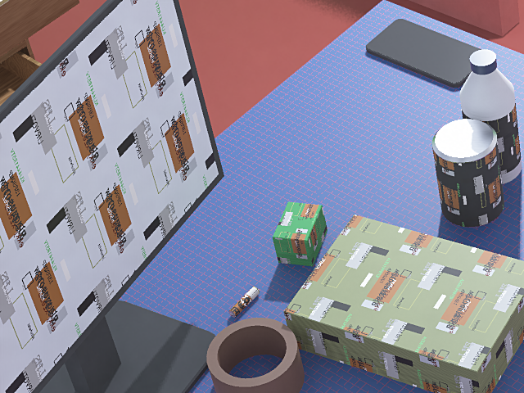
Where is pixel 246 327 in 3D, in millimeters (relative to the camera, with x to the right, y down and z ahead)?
(-17, 143, 1850)

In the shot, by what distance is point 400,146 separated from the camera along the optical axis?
2096 millimetres

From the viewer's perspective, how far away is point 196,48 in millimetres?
3739

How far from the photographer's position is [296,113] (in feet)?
7.148

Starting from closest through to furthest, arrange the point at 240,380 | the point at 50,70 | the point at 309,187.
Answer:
the point at 50,70 → the point at 240,380 → the point at 309,187

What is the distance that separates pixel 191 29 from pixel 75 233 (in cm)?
209.3

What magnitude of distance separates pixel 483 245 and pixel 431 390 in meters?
0.225

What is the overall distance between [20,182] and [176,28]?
269 millimetres

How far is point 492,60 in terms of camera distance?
191.8 centimetres

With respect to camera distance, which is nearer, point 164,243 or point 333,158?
point 164,243

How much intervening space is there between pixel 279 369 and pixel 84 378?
0.716 feet

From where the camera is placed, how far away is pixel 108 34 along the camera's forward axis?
67.03 inches

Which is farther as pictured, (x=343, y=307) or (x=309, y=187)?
(x=309, y=187)

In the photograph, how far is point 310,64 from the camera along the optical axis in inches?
88.53

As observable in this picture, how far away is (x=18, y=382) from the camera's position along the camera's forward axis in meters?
1.724

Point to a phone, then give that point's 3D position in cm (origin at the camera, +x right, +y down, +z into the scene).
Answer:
(424, 51), at (21.3, -18.9, 221.1)

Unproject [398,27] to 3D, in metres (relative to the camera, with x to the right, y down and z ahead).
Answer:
(0.182, -0.226, 2.260)

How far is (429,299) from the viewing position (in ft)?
5.959
